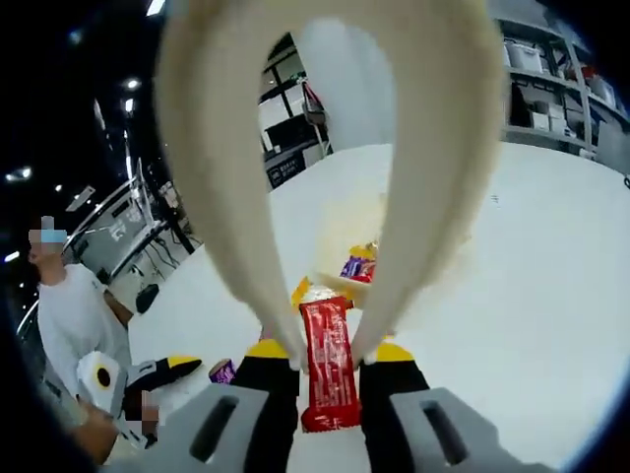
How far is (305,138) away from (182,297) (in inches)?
97.51

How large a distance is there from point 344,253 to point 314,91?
101.60 inches

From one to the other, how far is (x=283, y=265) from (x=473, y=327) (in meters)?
0.281

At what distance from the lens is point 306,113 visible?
2170mm

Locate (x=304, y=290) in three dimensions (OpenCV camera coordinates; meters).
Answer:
(-0.026, 0.054, 0.248)

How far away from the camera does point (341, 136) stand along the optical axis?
90.80 inches

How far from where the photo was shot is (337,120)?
86.04 inches

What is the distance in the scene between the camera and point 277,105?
3.064 meters

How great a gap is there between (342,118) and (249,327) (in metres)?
2.499

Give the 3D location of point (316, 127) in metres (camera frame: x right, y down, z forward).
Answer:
(-0.116, -1.452, 2.272)

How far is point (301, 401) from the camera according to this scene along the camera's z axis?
0.150m

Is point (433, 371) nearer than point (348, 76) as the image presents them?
Yes

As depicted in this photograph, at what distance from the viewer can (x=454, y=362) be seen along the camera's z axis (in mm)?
134

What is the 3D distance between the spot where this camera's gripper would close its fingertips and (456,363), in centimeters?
11.1

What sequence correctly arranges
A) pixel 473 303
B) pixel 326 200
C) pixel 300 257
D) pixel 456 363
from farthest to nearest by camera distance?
pixel 326 200, pixel 300 257, pixel 473 303, pixel 456 363

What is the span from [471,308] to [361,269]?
0.130 metres

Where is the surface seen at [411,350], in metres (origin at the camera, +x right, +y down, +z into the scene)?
(0.078, 0.095, 0.161)

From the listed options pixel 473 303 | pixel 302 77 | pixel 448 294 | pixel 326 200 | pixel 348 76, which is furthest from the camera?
pixel 302 77

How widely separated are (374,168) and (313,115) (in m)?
2.064

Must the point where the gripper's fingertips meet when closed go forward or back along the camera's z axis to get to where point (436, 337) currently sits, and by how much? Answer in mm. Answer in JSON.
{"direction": "forward", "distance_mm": 33}

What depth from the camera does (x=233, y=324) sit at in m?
0.256

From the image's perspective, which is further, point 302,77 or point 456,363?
point 302,77

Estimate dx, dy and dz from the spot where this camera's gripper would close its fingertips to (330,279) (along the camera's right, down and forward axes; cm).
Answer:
(-0.6, -1.7, 10.4)

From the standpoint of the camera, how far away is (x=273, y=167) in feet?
6.579

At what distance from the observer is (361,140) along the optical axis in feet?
7.291

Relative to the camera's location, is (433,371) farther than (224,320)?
No

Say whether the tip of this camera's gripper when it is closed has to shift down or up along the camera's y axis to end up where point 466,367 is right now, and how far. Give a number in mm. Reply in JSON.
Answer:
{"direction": "down", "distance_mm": 48}
